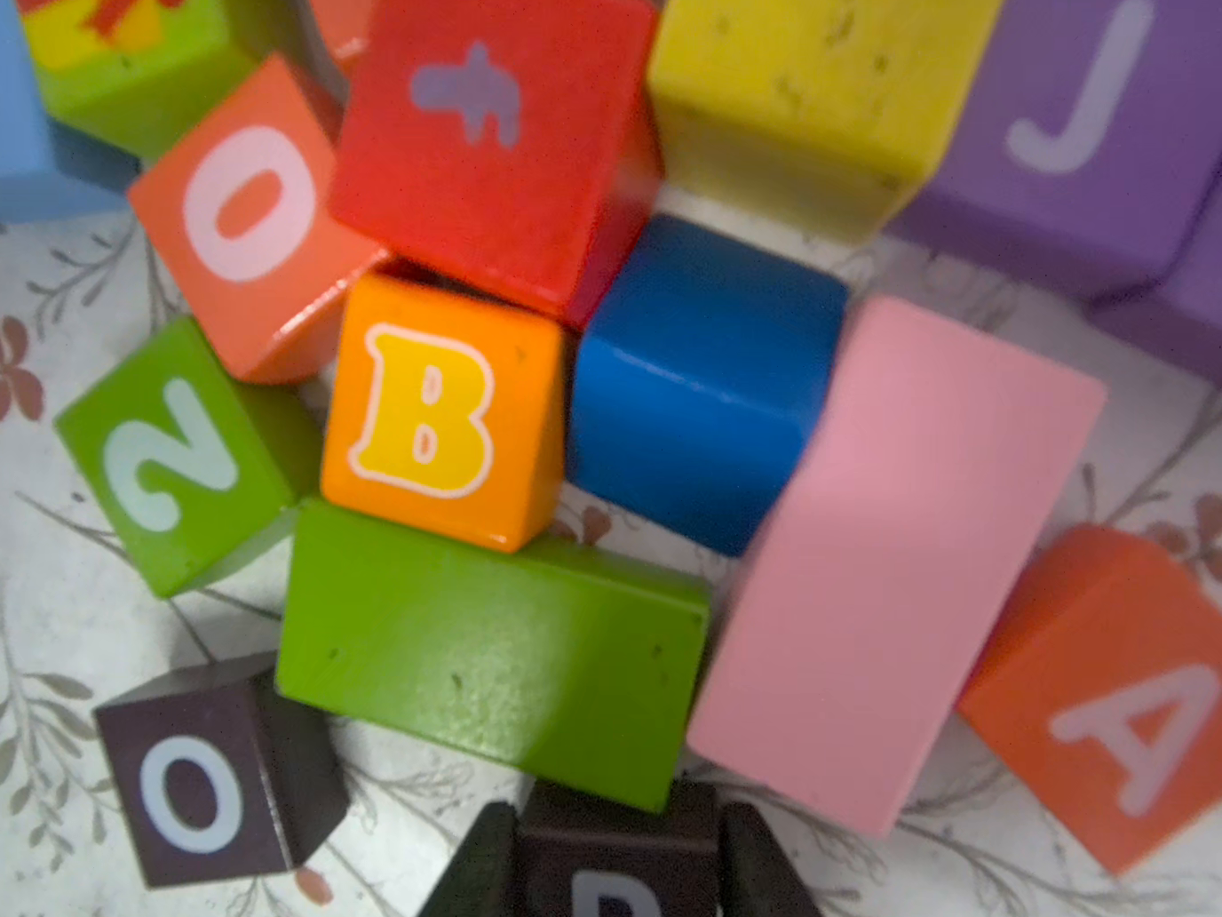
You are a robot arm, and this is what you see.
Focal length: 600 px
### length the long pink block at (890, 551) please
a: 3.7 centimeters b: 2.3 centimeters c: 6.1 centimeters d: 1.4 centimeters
c

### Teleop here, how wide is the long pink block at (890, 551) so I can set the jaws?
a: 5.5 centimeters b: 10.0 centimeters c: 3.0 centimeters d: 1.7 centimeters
c

